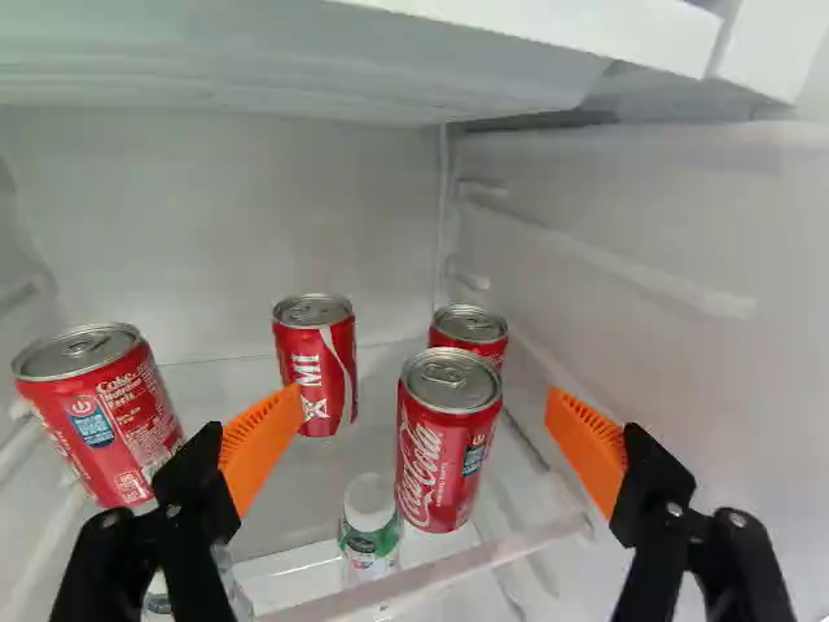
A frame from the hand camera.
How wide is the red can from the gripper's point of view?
5.0 cm
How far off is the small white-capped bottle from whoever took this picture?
23.2 cm
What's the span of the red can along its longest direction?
11.1 cm
